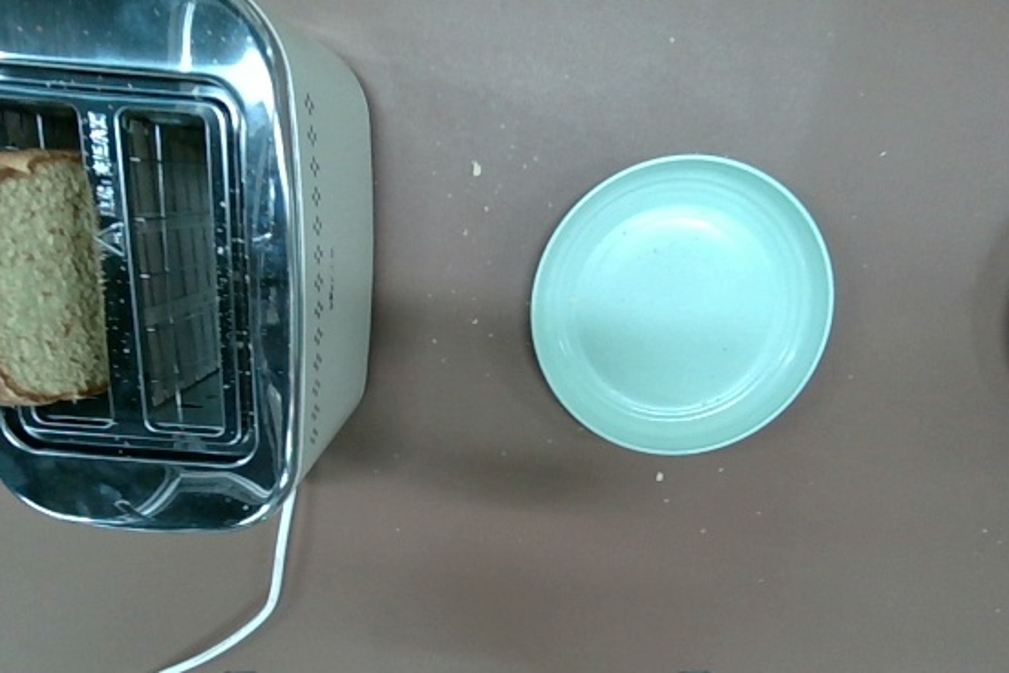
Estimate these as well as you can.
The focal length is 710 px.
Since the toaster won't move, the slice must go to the right in the image to meet it.
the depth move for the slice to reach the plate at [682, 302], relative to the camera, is farther
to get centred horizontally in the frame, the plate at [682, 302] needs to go left.
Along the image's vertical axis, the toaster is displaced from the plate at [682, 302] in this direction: up.
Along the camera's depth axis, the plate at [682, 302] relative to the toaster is farther.
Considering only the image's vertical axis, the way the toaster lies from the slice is up.
